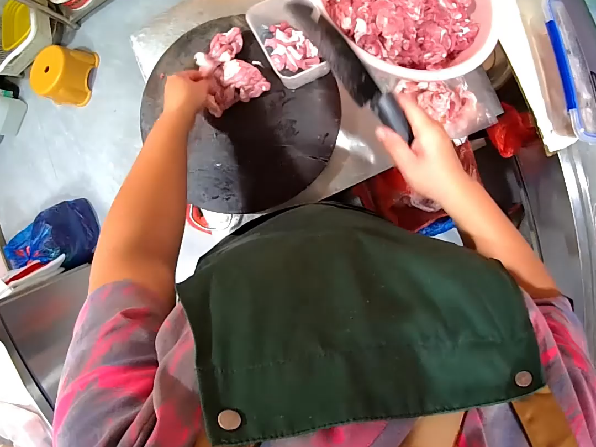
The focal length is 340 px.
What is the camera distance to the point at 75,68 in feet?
3.896

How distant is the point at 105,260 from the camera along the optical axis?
0.294m

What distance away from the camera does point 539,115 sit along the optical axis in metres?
0.475

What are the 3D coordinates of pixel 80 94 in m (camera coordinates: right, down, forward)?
(-1.003, -0.590, 1.255)

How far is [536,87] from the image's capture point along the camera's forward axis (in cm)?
46.9

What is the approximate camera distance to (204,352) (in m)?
0.188

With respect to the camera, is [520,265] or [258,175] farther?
[258,175]

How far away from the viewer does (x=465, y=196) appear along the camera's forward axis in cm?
32.4

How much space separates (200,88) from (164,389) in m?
0.406

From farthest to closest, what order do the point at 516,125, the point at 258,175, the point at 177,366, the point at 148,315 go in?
the point at 516,125 > the point at 258,175 > the point at 148,315 > the point at 177,366

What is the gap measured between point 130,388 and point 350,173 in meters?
0.494

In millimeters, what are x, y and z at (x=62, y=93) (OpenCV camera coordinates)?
(-1065, -581, 1186)

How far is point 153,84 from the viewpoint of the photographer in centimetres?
53.4

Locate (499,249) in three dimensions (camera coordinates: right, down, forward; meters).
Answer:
(0.218, 0.031, 0.321)

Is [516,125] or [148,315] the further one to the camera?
[516,125]

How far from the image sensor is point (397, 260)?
0.245 meters

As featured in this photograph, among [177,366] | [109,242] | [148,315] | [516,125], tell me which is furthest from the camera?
[516,125]

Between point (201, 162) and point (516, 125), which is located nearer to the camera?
point (201, 162)

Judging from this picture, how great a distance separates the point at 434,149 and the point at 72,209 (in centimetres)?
145.2

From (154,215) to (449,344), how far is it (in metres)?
0.293

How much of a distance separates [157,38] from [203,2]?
0.382 ft

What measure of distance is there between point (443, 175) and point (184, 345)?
0.926 feet

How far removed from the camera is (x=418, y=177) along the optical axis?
0.329 metres
